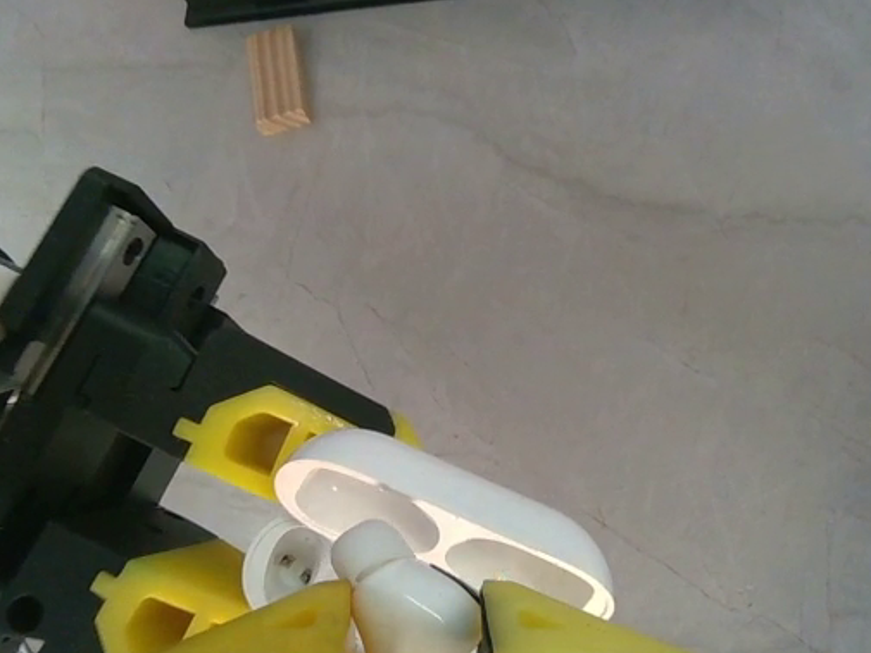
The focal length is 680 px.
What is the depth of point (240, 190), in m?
0.382
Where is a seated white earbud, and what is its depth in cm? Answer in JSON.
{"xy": [416, 615], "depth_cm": 8.5}
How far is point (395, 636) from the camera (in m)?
0.085
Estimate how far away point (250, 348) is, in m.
0.122
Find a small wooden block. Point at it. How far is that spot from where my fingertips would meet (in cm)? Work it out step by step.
Where the fingertips would meet: at (416, 619), depth ≈ 9.3 cm
Small wooden block: at (273, 52), depth ≈ 38.3 cm
Forward = object depth - fingertip depth = 38.3 - 9.3 = 29.0 cm
Right of the fingertips ≈ -7.7 cm
Down from the fingertips ≈ -21.2 cm
Total distance = sqrt(forward^2 + right^2 + down^2) = sqrt(29.0^2 + (-7.7)^2 + (-21.2)^2) = 36.7 cm
